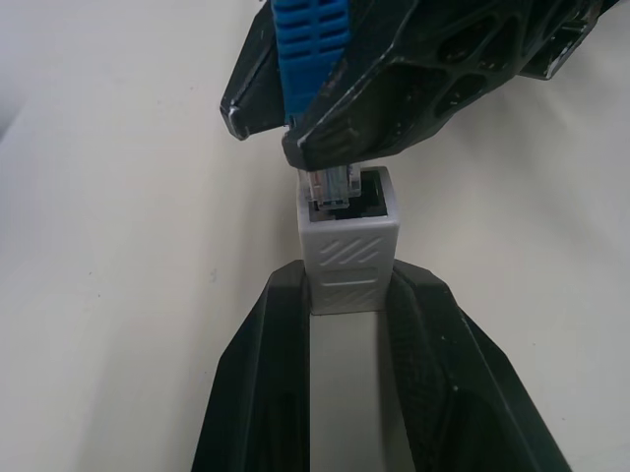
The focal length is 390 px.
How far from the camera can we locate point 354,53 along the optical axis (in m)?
0.07

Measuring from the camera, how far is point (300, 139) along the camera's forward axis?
0.07m

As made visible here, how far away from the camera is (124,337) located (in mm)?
104

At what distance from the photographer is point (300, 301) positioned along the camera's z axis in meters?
0.07

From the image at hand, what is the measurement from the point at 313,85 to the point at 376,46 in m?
0.01

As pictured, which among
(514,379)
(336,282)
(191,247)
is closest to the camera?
(514,379)

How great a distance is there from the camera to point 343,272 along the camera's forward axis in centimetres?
8.5

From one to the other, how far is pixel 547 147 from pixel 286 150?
0.355 feet

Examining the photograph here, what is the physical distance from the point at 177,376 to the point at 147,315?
0.069 ft

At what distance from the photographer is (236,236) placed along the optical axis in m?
0.12

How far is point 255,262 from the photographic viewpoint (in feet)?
0.38

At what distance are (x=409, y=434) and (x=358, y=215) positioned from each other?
4.3cm

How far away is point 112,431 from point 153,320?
0.093ft

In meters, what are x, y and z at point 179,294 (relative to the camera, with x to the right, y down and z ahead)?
(-0.039, 0.016, 0.111)

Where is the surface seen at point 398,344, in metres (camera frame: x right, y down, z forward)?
(0.017, 0.022, 0.080)

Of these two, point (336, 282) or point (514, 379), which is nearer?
point (514, 379)

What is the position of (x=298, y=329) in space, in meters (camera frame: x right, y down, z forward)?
(-0.003, 0.016, 0.068)

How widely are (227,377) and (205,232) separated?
0.224ft

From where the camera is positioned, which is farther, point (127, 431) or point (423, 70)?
point (127, 431)

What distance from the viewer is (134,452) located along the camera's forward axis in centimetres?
8.9

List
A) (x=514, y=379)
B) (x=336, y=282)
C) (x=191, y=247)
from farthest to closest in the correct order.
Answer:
(x=191, y=247), (x=336, y=282), (x=514, y=379)

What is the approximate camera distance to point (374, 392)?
0.303 feet

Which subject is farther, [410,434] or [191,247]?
[191,247]
